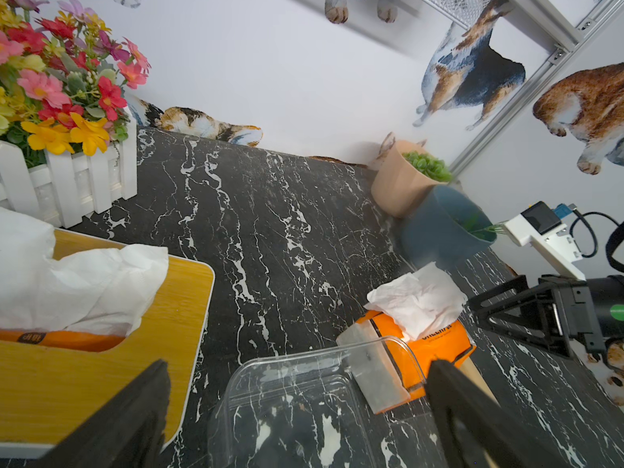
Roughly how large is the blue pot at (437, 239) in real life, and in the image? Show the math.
Physical span ≈ 16.5 cm
Edges: (414, 264), (474, 203)
Span in the image = √((474 − 414)² + (264 − 203)²) = 86 px
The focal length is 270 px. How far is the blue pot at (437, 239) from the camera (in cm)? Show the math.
Depth = focal length × physical span / span in the image = 270 × 16.5 / 86 = 51.8 cm
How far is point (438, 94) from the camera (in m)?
0.651
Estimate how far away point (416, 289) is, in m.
0.344
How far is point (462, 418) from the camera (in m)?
0.080
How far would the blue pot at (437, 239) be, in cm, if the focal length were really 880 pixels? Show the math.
Depth = focal length × physical span / span in the image = 880 × 16.5 / 86 = 168.8 cm
